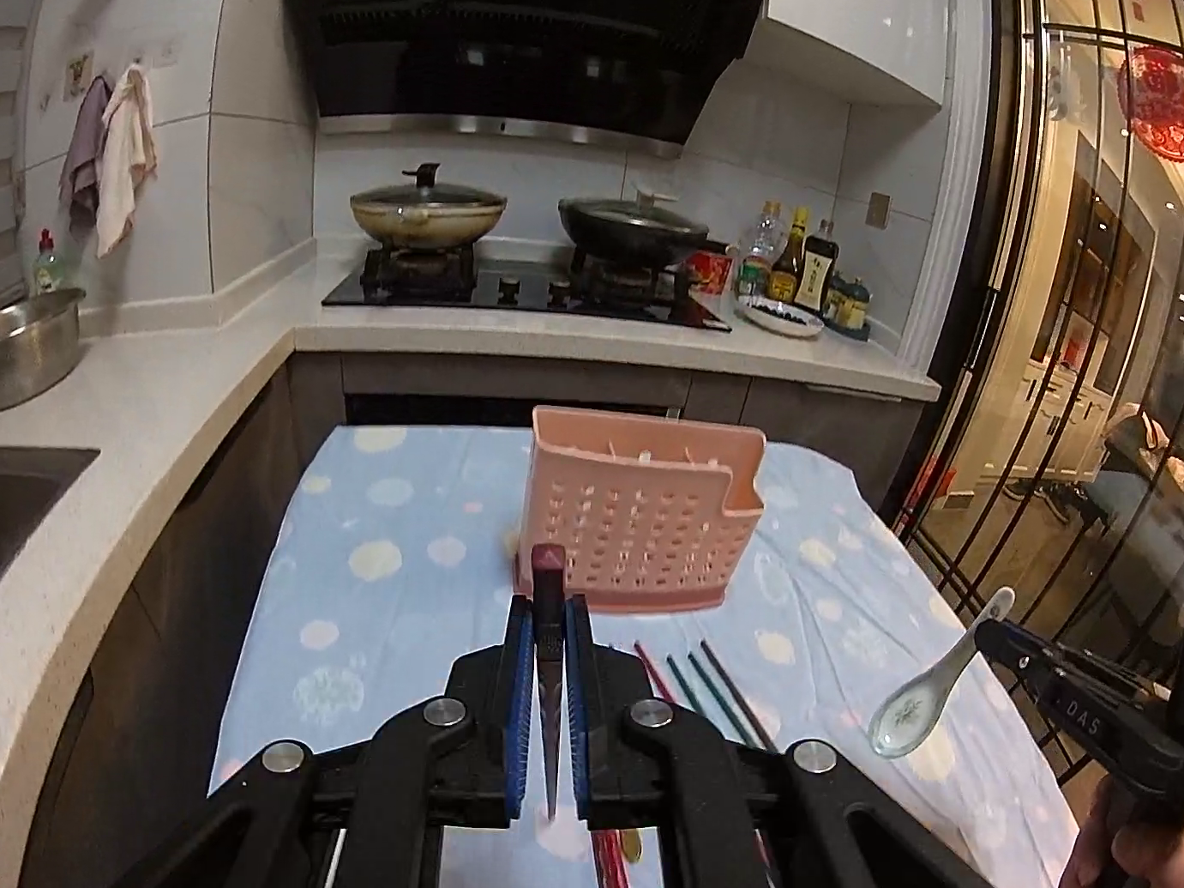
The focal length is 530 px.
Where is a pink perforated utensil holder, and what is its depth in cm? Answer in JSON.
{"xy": [654, 505], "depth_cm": 36.4}
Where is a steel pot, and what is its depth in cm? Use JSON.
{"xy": [425, 214], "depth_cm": 84.5}
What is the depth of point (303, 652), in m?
0.34
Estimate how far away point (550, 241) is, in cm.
127.3
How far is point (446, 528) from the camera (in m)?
0.48
